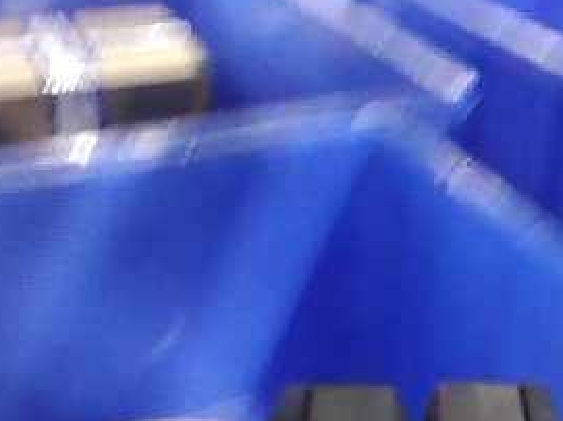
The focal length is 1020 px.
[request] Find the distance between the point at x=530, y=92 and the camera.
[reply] About 69.3 centimetres.
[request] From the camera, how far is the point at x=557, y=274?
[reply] About 43.0 centimetres.
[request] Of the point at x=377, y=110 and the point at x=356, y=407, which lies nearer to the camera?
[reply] The point at x=356, y=407.
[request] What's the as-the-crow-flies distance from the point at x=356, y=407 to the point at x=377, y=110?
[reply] About 53.1 centimetres.
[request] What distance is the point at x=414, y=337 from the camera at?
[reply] About 54.5 centimetres.
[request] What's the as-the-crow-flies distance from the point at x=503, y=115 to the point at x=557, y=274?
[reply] About 31.6 centimetres.
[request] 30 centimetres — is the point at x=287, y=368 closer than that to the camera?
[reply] No.
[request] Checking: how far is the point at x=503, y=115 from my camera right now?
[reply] About 72.7 centimetres.
